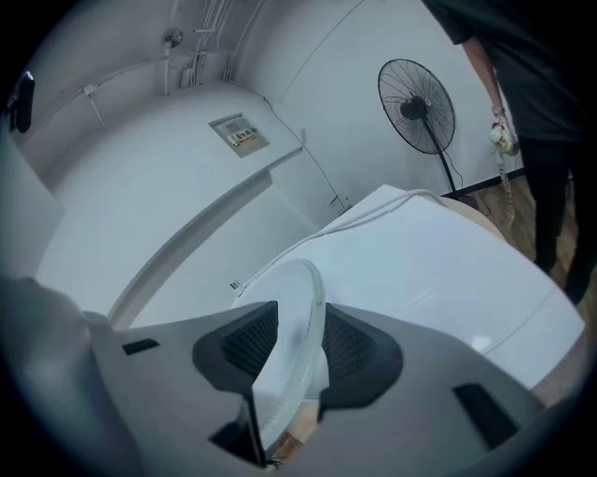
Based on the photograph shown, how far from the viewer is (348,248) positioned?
0.176 m

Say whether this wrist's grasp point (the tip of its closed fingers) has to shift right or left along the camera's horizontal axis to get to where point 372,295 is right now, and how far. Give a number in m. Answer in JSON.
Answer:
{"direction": "right", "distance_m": 0.067}

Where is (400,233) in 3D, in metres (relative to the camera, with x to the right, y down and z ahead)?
(0.104, -0.001, 0.126)

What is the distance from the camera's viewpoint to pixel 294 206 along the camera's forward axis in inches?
60.01

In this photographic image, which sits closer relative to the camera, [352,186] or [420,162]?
[420,162]

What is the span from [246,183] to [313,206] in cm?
76.1

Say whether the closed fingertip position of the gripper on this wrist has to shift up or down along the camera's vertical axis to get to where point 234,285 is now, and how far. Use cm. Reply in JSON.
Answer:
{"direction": "down", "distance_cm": 8.1}

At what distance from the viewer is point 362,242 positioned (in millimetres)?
164

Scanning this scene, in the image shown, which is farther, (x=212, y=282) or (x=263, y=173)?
(x=263, y=173)

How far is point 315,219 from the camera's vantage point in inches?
61.96

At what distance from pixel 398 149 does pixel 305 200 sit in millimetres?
1106

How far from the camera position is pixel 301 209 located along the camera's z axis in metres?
1.533

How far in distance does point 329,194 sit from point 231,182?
1143 millimetres

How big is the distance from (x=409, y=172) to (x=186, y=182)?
201.9cm

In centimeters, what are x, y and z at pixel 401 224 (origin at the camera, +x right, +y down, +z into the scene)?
(11.1, -1.1, 13.2)

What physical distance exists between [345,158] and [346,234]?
5.200 ft

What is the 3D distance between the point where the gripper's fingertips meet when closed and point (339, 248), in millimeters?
112

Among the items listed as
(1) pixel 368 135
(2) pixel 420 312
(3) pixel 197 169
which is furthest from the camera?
(1) pixel 368 135

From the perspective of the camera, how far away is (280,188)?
1447mm

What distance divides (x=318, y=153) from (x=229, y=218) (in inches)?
50.40

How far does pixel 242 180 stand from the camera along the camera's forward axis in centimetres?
113.7

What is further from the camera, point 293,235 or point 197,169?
point 293,235

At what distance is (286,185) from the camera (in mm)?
1454

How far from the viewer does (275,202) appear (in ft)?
4.700

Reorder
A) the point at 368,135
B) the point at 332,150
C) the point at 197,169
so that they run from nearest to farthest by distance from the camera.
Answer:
the point at 197,169
the point at 368,135
the point at 332,150

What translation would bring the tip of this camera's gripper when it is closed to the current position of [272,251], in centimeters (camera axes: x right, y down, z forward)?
(-23.9, 10.2, 120.6)

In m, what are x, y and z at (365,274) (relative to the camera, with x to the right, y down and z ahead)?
(0.063, 0.038, 0.125)
